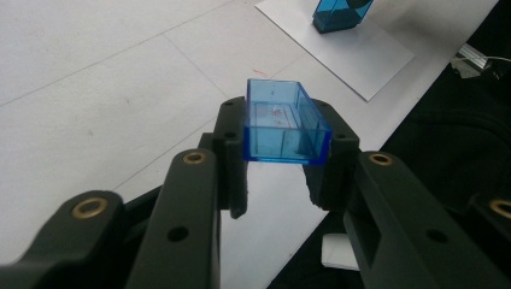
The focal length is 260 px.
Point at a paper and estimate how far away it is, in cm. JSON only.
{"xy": [362, 54], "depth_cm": 26.8}
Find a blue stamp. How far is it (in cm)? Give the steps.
Pixel: (336, 15)
Endpoints: (313, 16), (363, 16)
Apparent span = 363 - 313 = 50 px
True span: about 5.1 cm
Distance from the camera = focal length * true span / apparent span = 260 * 5.1 / 50 = 26.5 cm
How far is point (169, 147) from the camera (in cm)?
18.2
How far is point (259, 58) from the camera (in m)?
0.24
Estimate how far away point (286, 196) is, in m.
0.18
